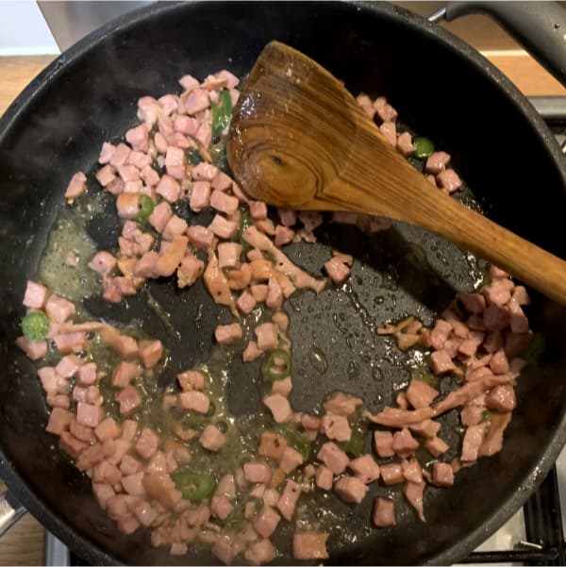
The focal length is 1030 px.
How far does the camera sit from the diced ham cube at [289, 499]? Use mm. 503 mm.
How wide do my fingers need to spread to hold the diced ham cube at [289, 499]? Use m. 0.008 m.
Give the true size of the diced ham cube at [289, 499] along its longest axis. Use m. 0.019 m.
